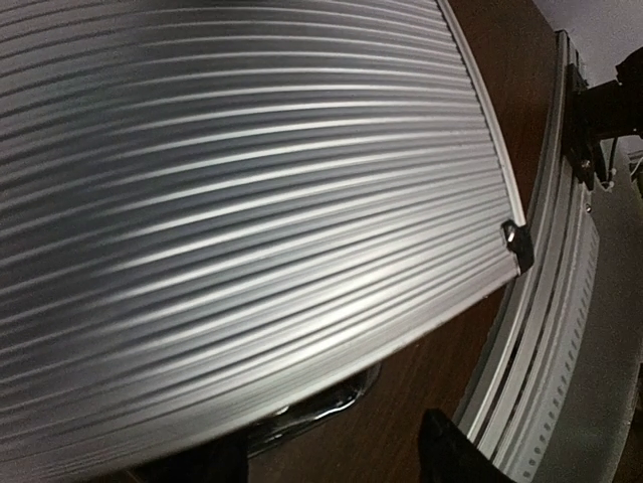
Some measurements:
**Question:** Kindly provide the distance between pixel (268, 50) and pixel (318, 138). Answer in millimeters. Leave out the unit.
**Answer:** 24

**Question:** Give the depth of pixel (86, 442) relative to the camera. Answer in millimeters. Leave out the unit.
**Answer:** 43

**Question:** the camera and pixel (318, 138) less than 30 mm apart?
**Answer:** nope

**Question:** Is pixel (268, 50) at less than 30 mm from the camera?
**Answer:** nope

